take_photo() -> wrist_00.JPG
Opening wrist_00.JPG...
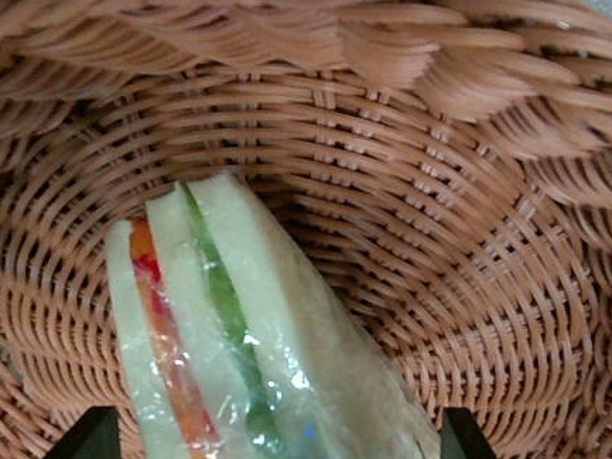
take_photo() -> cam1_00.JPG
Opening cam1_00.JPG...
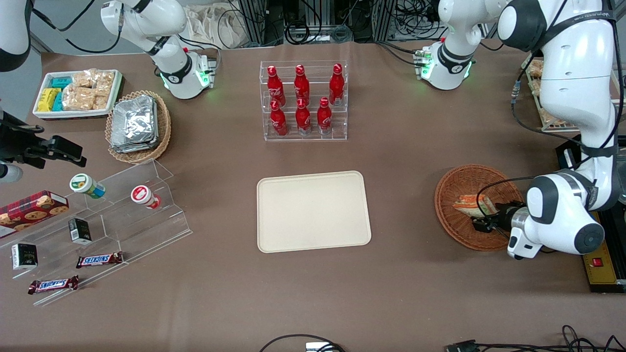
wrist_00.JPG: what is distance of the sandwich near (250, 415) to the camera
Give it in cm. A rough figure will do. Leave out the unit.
13
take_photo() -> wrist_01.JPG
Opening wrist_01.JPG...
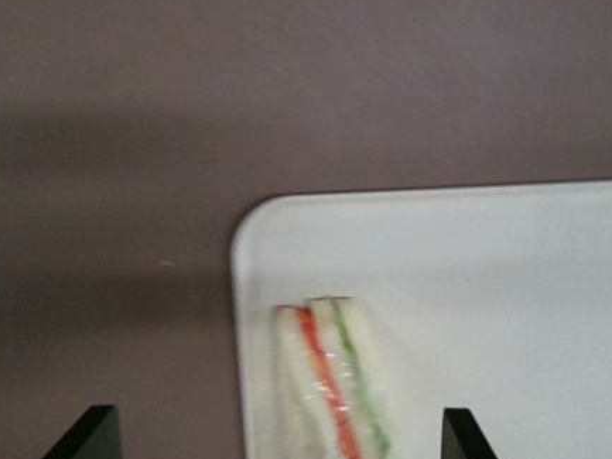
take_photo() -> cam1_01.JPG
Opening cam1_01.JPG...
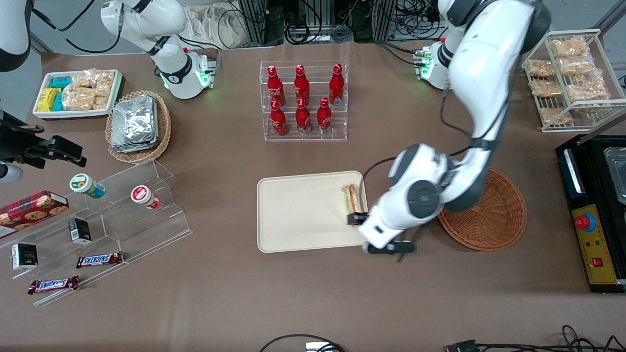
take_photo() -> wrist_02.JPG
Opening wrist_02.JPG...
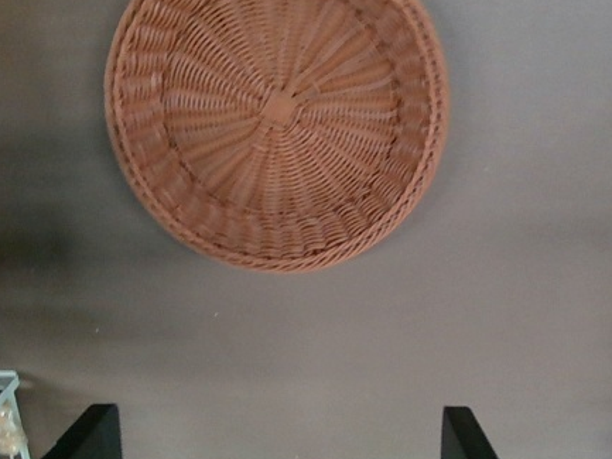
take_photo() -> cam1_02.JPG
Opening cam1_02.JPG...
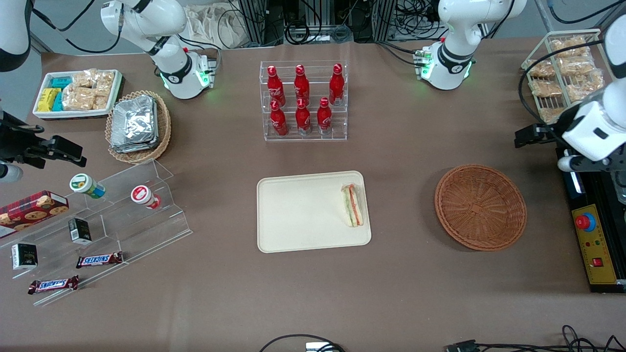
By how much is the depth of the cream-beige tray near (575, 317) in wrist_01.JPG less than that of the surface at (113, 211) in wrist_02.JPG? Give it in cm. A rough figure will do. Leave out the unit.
22
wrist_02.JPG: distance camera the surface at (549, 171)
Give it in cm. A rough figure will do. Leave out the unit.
53
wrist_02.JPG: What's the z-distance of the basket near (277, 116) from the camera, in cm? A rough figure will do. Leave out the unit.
51
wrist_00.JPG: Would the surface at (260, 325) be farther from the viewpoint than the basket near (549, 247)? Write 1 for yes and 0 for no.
0
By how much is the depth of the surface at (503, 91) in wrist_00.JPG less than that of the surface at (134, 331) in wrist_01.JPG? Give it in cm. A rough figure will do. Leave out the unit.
21
